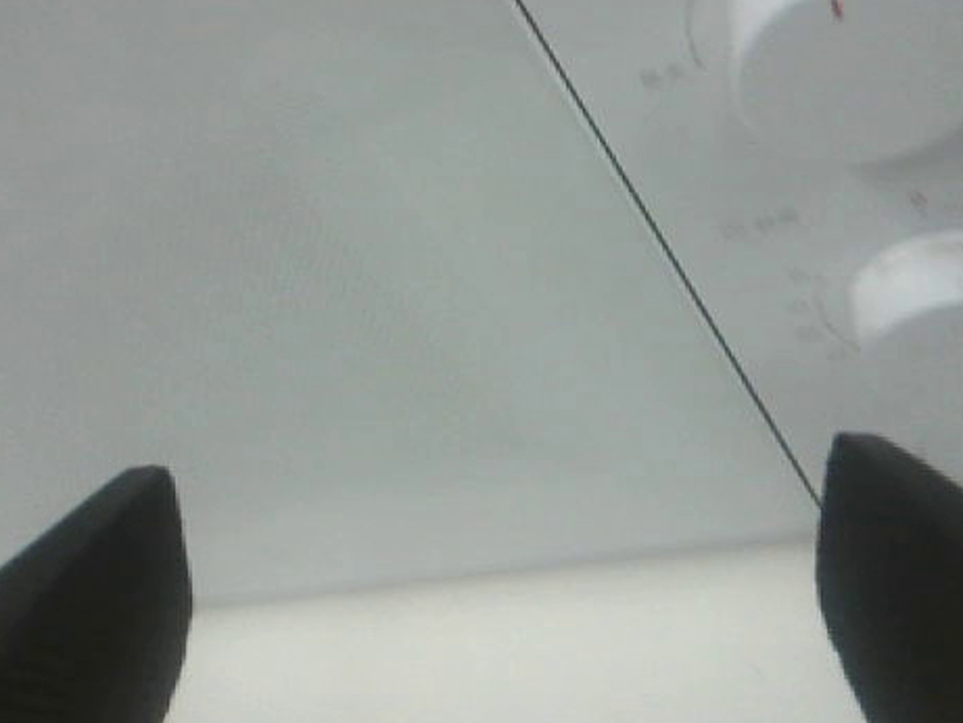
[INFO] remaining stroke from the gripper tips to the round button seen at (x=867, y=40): 2 inches
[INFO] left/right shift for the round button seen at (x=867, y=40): right by 2 inches
